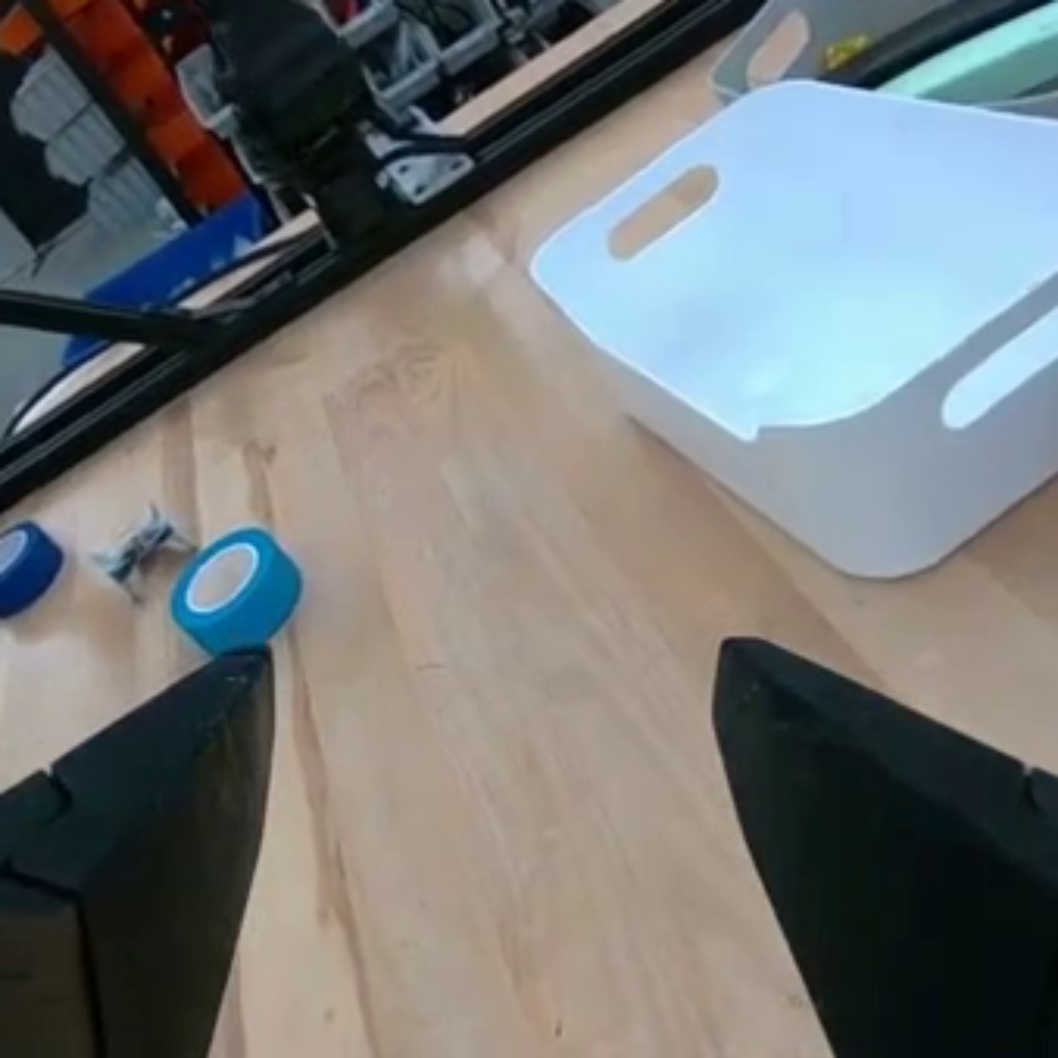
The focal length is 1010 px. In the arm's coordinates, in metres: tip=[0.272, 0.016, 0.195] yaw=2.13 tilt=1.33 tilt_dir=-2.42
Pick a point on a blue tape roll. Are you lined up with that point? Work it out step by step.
Blue tape roll: at (235, 600)
Where the gripper would land if lowered vertically: below the image
Offset right in the image ≈ -0.199 m
Offset up in the image ≈ 0.273 m
Image right, in the arm's axes = (cos(yaw), sin(yaw)) = (cos(2.13), sin(2.13)) = (-0.531, 0.848)
Image up, in the arm's axes = (-sin(yaw), cos(yaw)) = (-0.848, -0.531)
Move = offset right × image right + offset up × image up = -0.199 × (-0.531, 0.848) + 0.273 × (-0.848, -0.531) = (-0.126, -0.314) m
Target = tip + move = (0.272, 0.016) + (-0.126, -0.314) = (0.146, -0.298) m
Length of the move = √((-0.126)² + (-0.314)²) = 0.338 m
Lined up (within 0.02 m)? 0.338 ≥ 0.02, so no
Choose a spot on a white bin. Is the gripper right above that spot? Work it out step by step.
White bin: at (872, 329)
Where the gripper would land if lowered vertically: below the image
Offset right in the image ≈ 0.096 m
Offset up in the image ≈ 0.291 m
Image right, in the arm's axes = (cos(yaw), sin(yaw)) = (cos(2.13), sin(2.13)) = (-0.531, 0.848)
Image up, in the arm's axes = (-sin(yaw), cos(yaw)) = (-0.848, -0.531)
Move = offset right × image right + offset up × image up = 0.096 × (-0.531, 0.848) + 0.291 × (-0.848, -0.531) = (-0.298, -0.073) m
Target = tip + move = (0.272, 0.016) + (-0.298, -0.073) = (-0.026, -0.057) m
Length of the move = √((-0.298)² + (-0.073)²) = 0.307 m
Lined up (within 0.02 m)? 0.307 ≥ 0.02, so no
